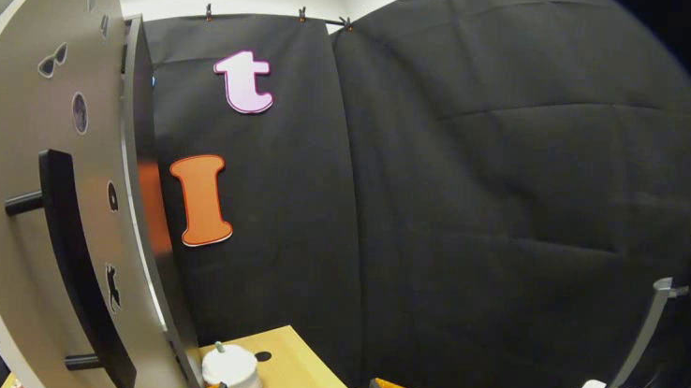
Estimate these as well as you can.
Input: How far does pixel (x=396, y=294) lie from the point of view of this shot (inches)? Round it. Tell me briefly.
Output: Looks like 12 inches.
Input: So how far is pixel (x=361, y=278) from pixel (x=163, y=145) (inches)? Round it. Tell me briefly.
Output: Just about 11 inches.
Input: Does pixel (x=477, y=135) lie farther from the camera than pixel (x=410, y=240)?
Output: No.
